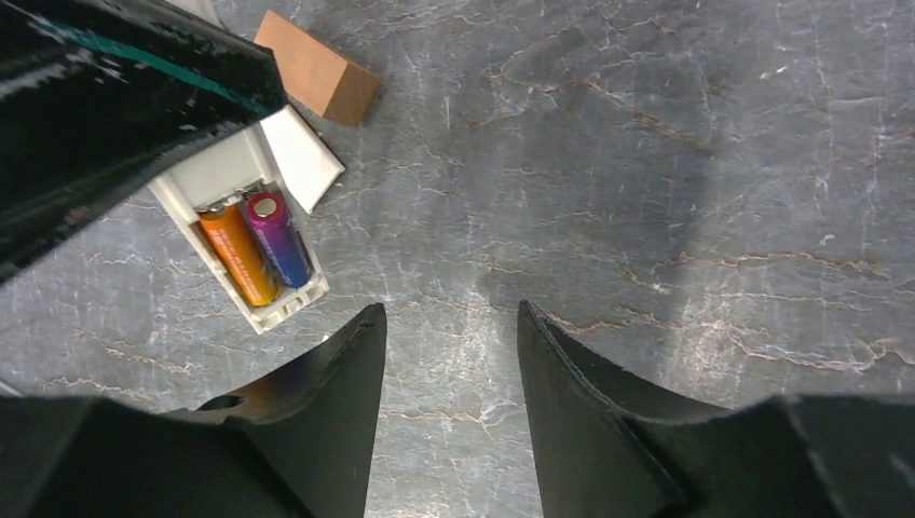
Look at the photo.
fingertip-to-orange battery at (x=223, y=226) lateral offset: 5.9 centimetres left
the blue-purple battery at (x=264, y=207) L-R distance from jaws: 5.0 centimetres left
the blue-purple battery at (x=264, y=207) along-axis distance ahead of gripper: 0.9 centimetres
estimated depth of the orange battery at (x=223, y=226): 12.1 centimetres
